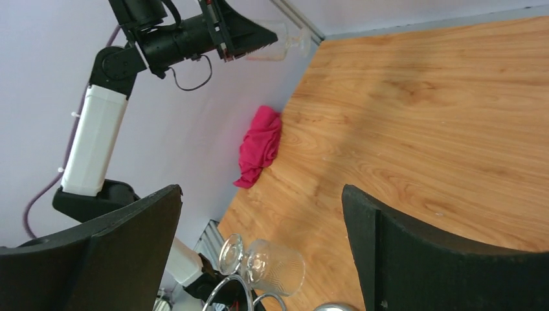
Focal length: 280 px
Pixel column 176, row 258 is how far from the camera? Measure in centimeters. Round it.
About 58 cm.

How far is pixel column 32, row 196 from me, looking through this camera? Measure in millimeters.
About 713 mm.

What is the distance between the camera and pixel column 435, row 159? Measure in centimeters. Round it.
About 46 cm.

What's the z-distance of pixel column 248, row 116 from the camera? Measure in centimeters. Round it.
About 93 cm.

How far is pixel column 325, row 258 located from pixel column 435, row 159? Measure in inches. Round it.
About 11 in.

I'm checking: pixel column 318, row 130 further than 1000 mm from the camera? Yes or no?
No.

